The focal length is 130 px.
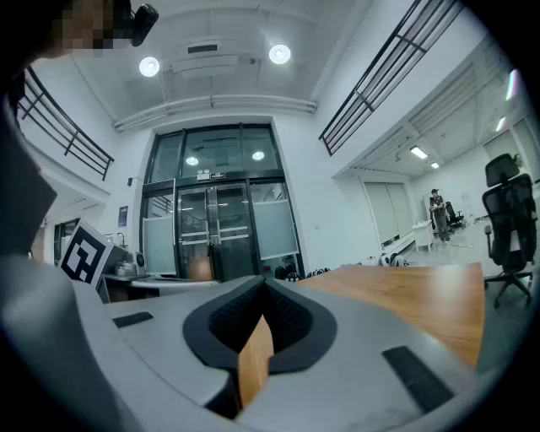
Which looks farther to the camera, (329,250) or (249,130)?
(249,130)

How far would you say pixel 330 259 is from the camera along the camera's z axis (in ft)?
7.986

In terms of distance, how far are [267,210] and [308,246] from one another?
1151mm

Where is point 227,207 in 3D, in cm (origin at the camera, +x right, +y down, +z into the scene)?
(-81.7, -13.3, 260.6)

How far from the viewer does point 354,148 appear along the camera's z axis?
2.137 m

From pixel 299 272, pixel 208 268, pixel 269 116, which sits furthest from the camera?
pixel 269 116

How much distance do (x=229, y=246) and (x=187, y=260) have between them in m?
0.895

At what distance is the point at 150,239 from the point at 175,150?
229.8cm

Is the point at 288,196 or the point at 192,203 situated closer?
the point at 192,203

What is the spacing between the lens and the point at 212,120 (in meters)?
2.850

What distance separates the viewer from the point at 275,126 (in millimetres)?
3028

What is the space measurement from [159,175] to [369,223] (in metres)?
5.488

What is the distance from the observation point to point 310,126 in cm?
327.4

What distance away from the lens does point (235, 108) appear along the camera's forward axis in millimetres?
2891

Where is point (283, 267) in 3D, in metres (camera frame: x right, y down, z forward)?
(0.361, 1.172, 2.599)

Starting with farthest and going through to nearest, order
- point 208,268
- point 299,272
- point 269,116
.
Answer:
point 269,116 > point 299,272 > point 208,268

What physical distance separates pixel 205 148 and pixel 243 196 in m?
1.710

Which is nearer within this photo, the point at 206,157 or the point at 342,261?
the point at 342,261

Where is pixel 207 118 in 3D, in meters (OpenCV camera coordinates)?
(-1.572, -2.528, 2.745)

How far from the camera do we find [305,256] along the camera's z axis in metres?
2.415

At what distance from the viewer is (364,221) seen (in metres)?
2.825

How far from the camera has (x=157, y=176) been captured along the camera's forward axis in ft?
8.237

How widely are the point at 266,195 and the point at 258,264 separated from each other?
149.6 cm
